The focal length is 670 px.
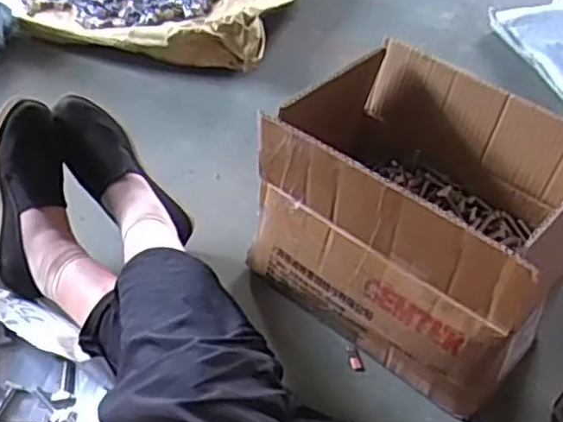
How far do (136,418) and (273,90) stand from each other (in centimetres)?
90.2

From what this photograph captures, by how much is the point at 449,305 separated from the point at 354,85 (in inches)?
11.75

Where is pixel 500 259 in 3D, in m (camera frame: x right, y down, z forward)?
(0.196, 0.044, 0.610)

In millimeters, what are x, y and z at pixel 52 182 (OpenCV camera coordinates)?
(-288, -35, 830)

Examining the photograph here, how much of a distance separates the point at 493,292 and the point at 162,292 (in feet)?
1.036

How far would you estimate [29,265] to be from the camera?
80.1cm

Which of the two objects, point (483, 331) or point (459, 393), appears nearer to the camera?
point (483, 331)

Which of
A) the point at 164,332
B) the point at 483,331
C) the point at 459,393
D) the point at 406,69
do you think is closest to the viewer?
the point at 164,332

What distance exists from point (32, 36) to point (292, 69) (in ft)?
1.704

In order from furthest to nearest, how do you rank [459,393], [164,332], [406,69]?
[406,69] > [459,393] > [164,332]

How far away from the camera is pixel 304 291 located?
850 mm

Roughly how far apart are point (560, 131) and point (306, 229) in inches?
12.05

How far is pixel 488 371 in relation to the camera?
734mm

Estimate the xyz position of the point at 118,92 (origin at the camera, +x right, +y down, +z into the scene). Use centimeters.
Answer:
(-29.4, -21.1, 120.8)

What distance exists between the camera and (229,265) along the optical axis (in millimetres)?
937

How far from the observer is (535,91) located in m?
1.423

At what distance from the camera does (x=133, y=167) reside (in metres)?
0.863

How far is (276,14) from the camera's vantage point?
1.348 m

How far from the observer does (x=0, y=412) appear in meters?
0.732

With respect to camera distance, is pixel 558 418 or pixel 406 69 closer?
pixel 558 418

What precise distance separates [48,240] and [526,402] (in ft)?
2.095

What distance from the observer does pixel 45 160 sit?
0.831 meters

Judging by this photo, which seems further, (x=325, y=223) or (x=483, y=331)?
(x=325, y=223)
